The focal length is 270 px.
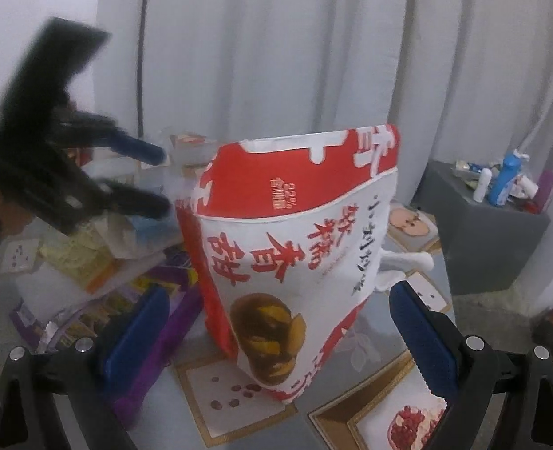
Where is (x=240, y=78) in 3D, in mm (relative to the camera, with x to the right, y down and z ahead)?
(-158, -624, 1052)

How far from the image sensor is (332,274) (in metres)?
0.137

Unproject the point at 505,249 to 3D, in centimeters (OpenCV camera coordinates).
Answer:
(86.5, 10.5, 76.6)

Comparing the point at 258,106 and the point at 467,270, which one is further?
the point at 258,106

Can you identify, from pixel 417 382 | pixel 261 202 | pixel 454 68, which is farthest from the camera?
pixel 454 68

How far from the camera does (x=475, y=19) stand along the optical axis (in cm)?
58.4

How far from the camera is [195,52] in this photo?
0.991m

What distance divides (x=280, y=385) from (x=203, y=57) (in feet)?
4.050

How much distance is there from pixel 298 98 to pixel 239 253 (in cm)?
109.6

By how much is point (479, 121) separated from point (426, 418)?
3.720 ft

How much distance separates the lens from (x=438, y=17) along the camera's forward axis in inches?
23.58

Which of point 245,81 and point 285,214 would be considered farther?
point 245,81

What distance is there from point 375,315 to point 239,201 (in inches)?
8.42

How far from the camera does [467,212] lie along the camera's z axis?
68.0cm

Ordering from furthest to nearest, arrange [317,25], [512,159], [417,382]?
[317,25]
[512,159]
[417,382]

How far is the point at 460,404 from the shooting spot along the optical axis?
44mm

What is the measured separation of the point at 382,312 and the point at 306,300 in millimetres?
170

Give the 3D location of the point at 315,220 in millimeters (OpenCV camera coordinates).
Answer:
(16, -2, 111)

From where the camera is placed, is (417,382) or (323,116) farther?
(323,116)

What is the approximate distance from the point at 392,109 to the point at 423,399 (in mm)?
972

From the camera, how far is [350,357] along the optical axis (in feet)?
0.700

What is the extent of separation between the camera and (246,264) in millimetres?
109

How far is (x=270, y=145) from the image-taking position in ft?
0.309
